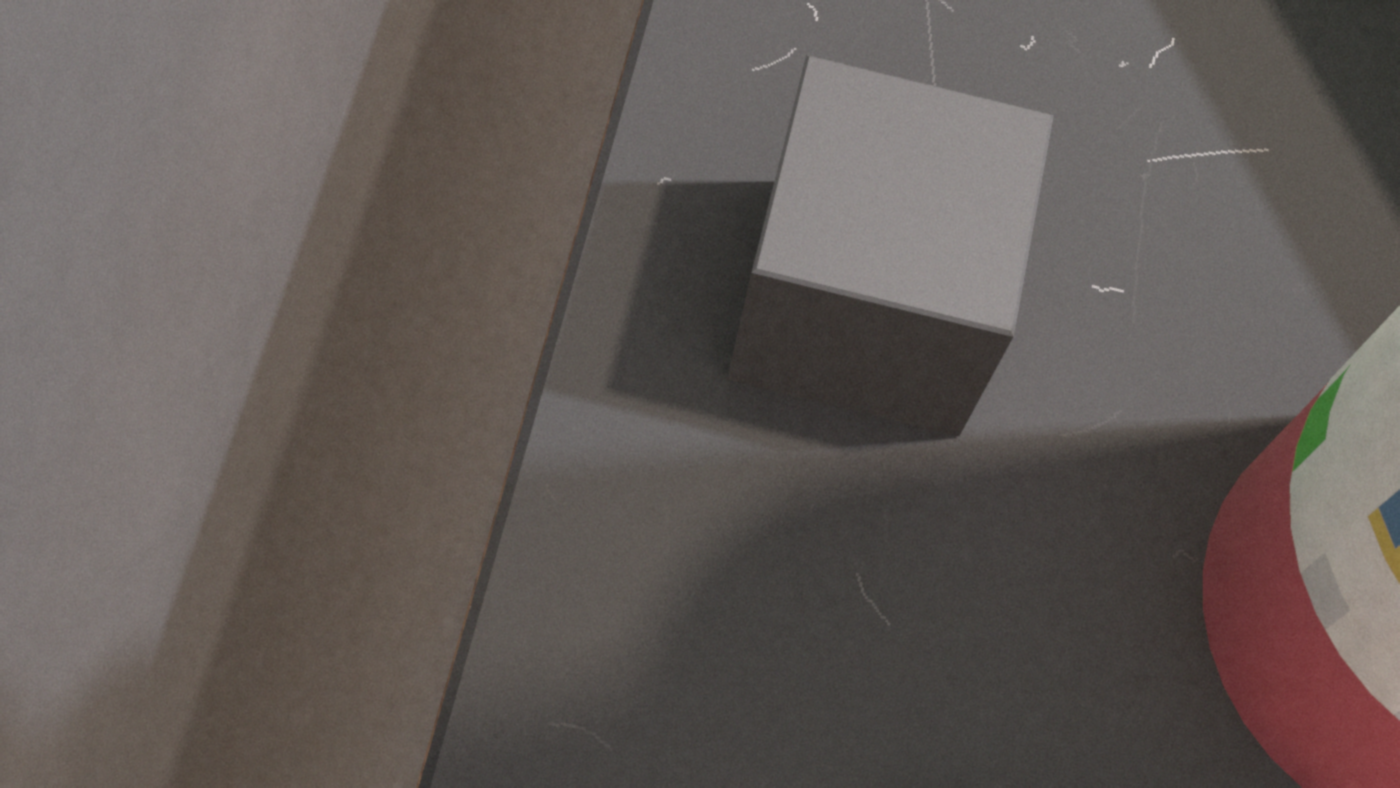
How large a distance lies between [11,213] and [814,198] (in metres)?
0.12

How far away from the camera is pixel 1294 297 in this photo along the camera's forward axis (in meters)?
0.34

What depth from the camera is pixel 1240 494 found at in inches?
12.14

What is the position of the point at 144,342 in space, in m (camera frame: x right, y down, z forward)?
(-0.099, -0.009, 0.338)

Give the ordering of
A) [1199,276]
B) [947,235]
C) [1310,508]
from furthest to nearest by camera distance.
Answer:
1. [1199,276]
2. [947,235]
3. [1310,508]

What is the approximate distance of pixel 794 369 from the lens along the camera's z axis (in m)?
0.31

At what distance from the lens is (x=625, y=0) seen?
102.2 centimetres

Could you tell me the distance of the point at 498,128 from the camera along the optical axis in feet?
2.25

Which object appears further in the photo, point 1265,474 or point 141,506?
point 141,506

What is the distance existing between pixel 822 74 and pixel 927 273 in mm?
38

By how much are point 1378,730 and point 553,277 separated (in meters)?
0.75

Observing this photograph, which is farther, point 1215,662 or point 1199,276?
point 1199,276

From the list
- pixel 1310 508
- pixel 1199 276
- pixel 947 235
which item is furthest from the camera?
pixel 1199 276

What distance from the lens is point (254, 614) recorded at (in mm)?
478

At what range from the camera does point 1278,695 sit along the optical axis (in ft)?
0.95

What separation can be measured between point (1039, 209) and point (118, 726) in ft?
0.68

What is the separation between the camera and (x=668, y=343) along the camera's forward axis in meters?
0.32

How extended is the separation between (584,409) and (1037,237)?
8.8 cm

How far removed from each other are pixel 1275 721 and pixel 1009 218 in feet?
0.29

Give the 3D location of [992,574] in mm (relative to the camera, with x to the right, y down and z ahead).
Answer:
(48, 30, 312)

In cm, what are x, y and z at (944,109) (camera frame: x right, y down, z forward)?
(3.9, -4.5, 30.0)

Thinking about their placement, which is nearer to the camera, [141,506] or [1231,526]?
[1231,526]

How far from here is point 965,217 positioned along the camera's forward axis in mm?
292
